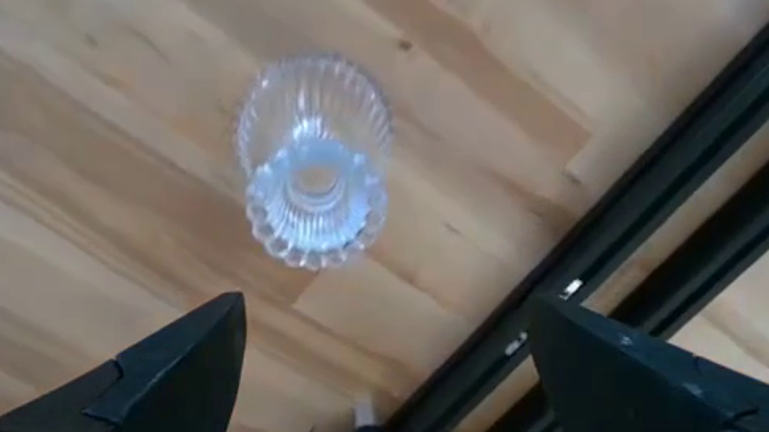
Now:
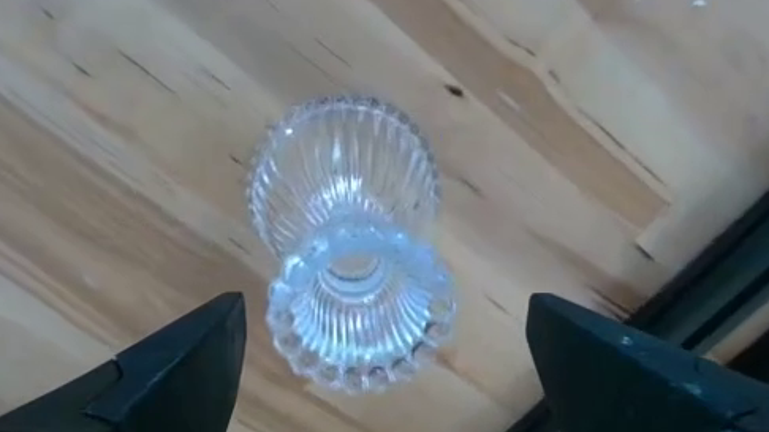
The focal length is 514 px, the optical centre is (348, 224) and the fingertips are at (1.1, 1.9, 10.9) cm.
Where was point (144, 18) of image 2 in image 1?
out of view
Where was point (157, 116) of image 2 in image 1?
[156, 77]
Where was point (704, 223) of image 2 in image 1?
[623, 150]
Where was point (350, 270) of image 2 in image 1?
[314, 188]
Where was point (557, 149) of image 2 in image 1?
[493, 91]
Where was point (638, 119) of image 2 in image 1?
[560, 63]
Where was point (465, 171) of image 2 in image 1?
[416, 113]
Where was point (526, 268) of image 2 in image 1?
[474, 197]
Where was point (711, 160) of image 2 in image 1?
[624, 96]
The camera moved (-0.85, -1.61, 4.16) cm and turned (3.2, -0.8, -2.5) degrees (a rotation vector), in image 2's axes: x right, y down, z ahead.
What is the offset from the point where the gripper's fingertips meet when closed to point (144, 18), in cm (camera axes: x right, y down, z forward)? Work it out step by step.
Same point in image 1: out of view, so can't triangulate
Depth ≈ 17.5 cm
Right of the camera = (x - centre x) · depth / focal length = (144 - 348) · 17.5 / 514 = -6.9 cm
Down from the camera = (y - centre y) · depth / focal length = (18 - 224) · 17.5 / 514 = -7.0 cm
Offset = (right, down, depth) - fingertips = (-6.9, -7.0, 17.5) - (1.1, 1.9, 10.9) = (-8.0, -8.9, 6.6) cm
Would the fingertips close on that exact spot? no
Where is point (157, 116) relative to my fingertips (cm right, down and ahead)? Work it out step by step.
Same point in image 1: (156, 77)
Lens distortion: small
Without the rotation = (156, 77) rotated by (-3.2, 0.8, 2.5) degrees = (173, 100)
Shift in x = 173 - 157 = 16 px
Pixels from centre = 173 - 348 = -175 px
Depth = (focal length · move right - pixels from centre · move ahead) / shift = (514 · (-0.85) - (-175) · 4.16) / 16 = (-436.9 - (-728)) / 16 = 291.1 / 16 = 18.2 cm
Right of the camera = (x - centre x) · depth / focal length = (157 - 348) · 18.2 / 514 = -6.8 cm
Down from the camera = (y - centre y) · depth / focal length = (116 - 224) · 18.2 / 514 = -3.8 cm
Offset = (right, down, depth) - fingertips = (-6.8, -3.8, 18.2) - (1.1, 1.9, 10.9) = (-7.9, -5.7, 7.3) cm
Would the fingertips close on that exact spot? no
